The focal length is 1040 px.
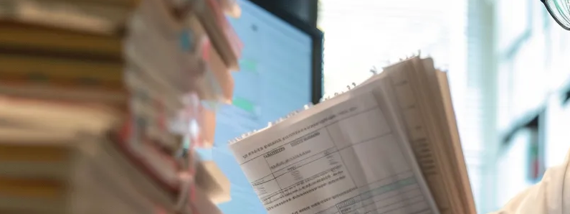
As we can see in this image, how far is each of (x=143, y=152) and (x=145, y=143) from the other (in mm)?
11

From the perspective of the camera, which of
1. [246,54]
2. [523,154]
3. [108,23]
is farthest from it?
[523,154]

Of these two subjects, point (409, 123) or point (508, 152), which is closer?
point (409, 123)

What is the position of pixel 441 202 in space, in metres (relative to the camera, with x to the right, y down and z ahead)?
(0.12, 0.07, 0.78)

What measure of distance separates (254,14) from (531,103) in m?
3.09

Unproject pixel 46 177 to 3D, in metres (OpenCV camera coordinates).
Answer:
(-0.12, 0.04, 0.55)

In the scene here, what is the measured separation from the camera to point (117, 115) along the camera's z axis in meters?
0.57

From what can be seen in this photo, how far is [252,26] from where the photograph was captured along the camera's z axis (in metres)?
1.84

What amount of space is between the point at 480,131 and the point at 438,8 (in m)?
0.66

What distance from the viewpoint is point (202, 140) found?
76 cm

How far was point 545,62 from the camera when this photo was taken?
177 inches

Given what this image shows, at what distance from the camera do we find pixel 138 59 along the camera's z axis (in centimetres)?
59

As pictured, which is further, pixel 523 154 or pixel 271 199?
pixel 523 154

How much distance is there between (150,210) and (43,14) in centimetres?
15

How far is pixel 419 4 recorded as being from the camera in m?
5.29

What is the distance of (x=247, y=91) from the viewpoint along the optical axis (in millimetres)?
1823

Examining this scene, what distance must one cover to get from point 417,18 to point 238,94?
3.58 metres

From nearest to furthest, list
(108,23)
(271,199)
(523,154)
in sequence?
1. (108,23)
2. (271,199)
3. (523,154)

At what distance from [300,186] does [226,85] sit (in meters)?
0.15

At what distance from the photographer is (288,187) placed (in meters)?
0.89

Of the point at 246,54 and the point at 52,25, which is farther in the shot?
the point at 246,54

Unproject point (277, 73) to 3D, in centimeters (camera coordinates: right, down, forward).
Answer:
(-1, -6, 195)

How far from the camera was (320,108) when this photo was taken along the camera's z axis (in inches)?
32.2
